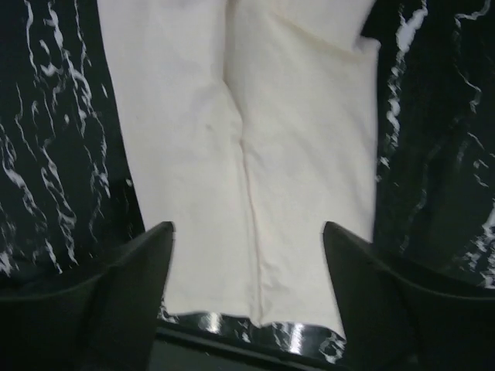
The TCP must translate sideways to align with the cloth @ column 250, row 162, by 2 mm right.
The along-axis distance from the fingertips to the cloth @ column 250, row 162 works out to 121 mm.
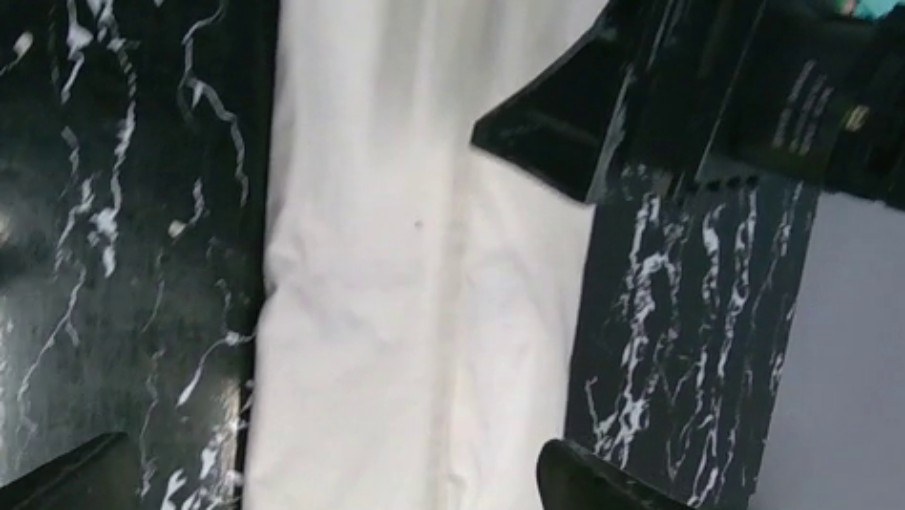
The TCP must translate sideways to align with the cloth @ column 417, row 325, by 40 mm right.
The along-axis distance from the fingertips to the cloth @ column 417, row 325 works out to 204 mm.
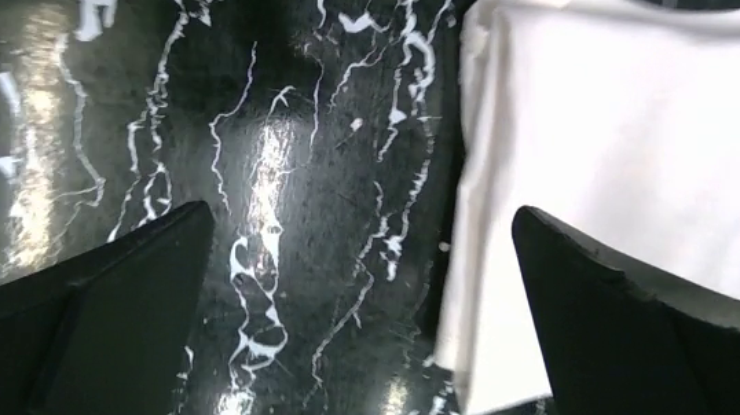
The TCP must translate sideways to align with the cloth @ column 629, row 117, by 136 mm right.
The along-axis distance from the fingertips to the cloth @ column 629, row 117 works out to 112 mm.
